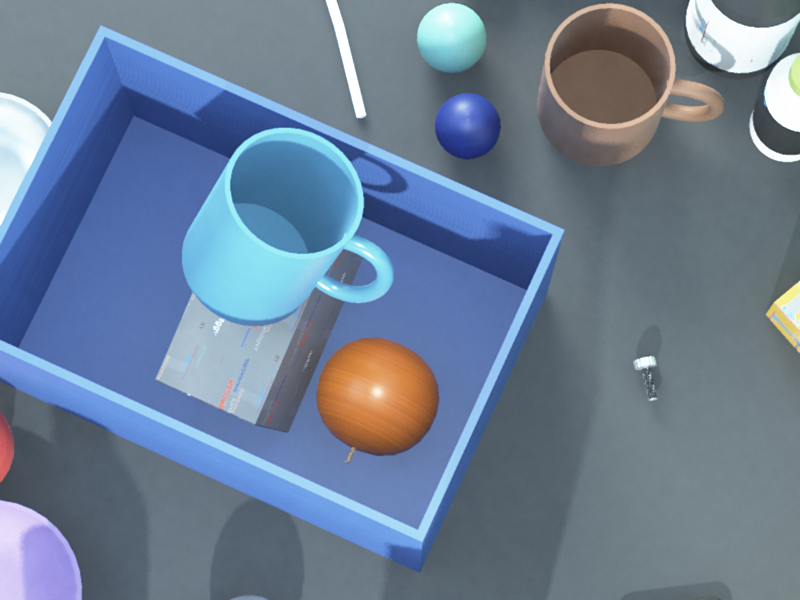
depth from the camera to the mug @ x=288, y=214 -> I'd estimate 1.53 m.
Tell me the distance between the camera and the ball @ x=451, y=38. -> Close to 1.62 m.
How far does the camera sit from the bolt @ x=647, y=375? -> 1.61 m, roughly.
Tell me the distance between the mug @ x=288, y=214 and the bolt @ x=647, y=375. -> Around 0.26 m, point to point.
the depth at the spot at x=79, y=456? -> Roughly 1.61 m.
